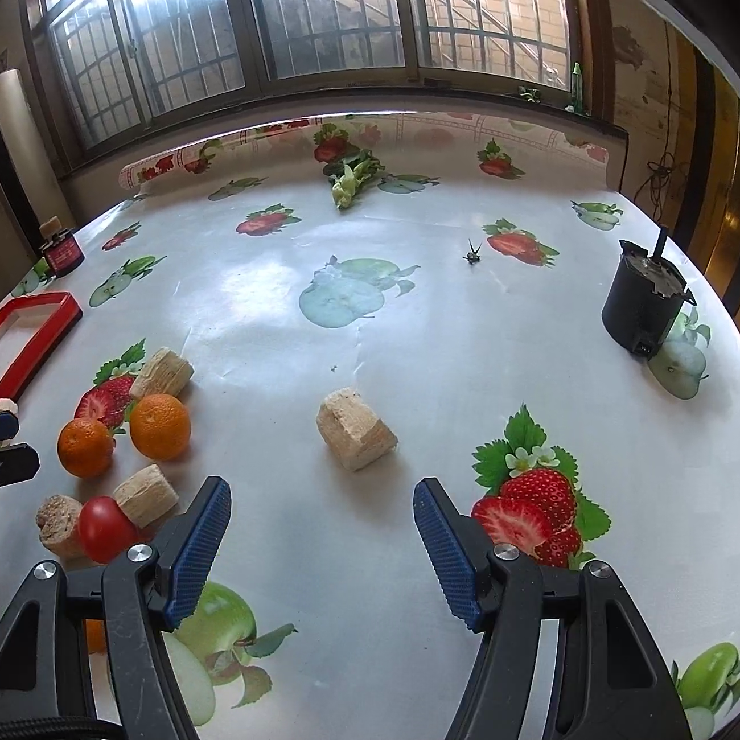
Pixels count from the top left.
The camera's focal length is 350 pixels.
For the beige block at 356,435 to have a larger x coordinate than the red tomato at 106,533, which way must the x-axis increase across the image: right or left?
Right.
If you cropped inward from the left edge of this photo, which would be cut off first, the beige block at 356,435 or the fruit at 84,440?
The fruit.
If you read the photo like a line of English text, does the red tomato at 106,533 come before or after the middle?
Before.
